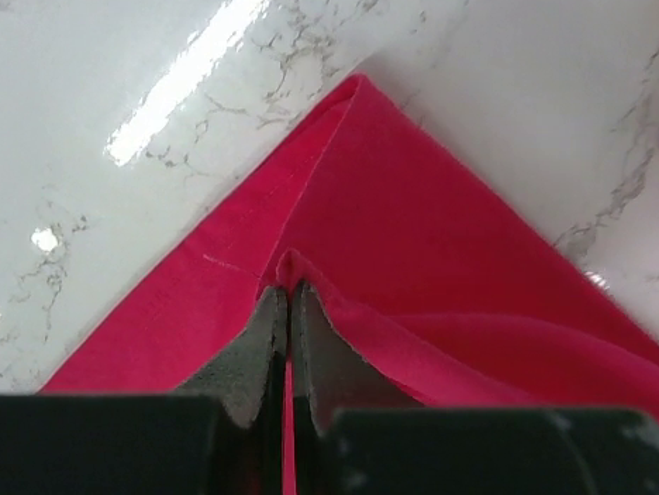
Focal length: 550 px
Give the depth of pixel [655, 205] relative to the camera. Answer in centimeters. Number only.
25.3
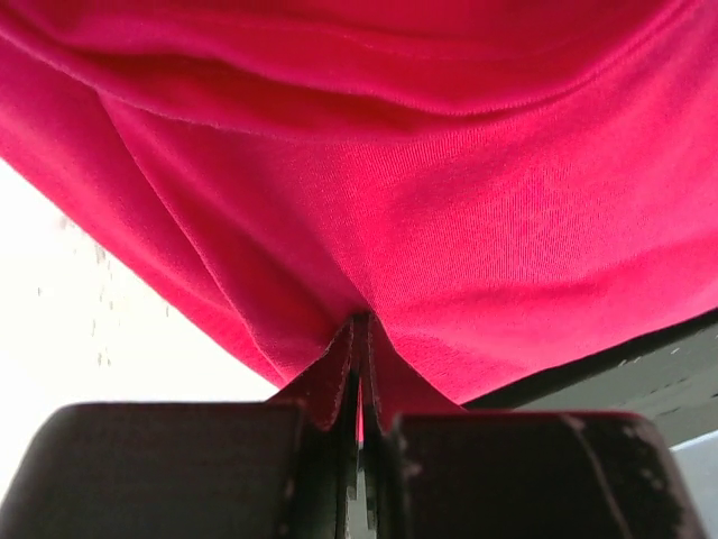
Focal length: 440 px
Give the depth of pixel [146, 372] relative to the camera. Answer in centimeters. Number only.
15.5
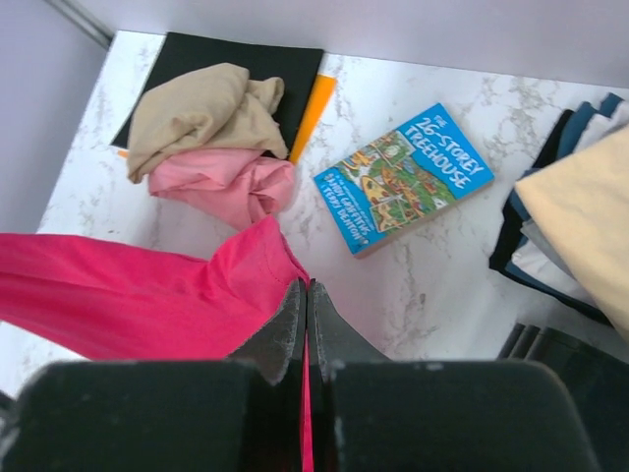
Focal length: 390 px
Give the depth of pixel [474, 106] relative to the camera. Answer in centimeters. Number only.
51.5
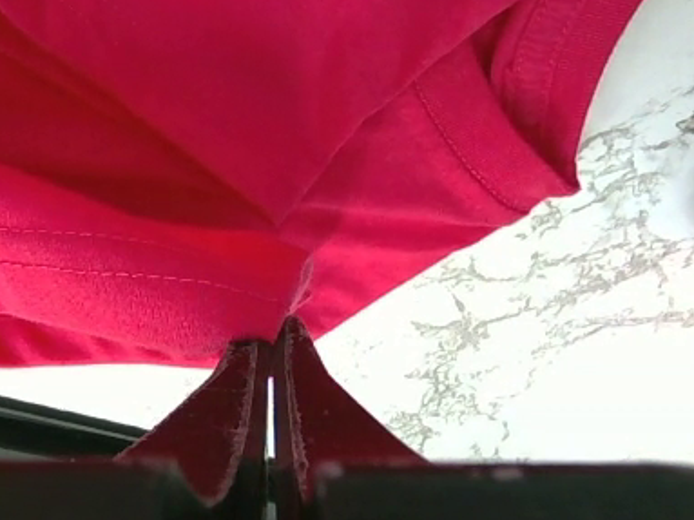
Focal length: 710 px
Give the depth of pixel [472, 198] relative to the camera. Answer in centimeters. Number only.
21.6
